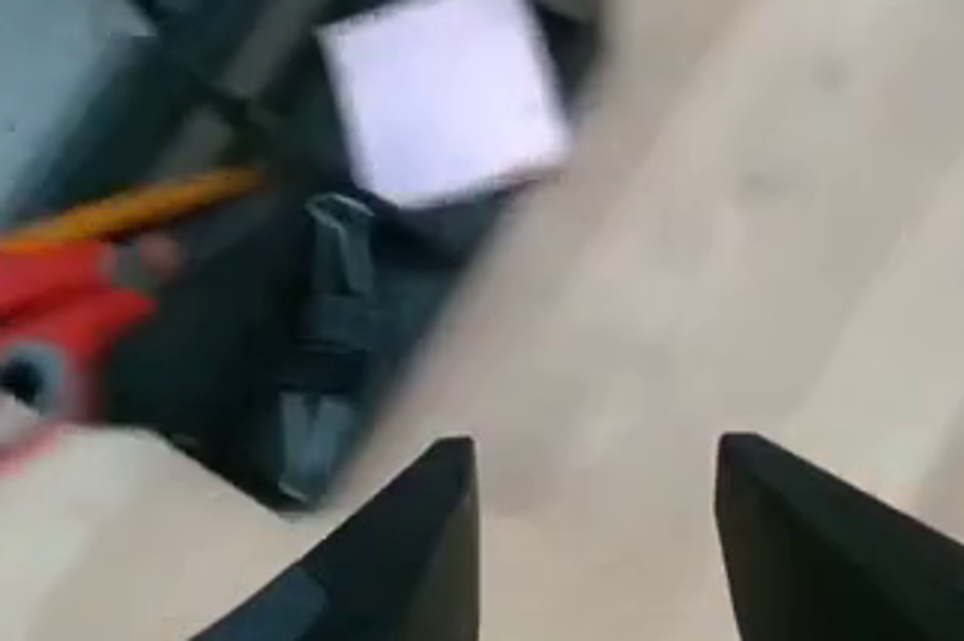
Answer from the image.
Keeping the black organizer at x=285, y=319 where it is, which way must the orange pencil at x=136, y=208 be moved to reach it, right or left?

right

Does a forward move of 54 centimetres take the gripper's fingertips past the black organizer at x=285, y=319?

Yes

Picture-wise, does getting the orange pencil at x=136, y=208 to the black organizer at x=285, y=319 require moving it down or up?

down

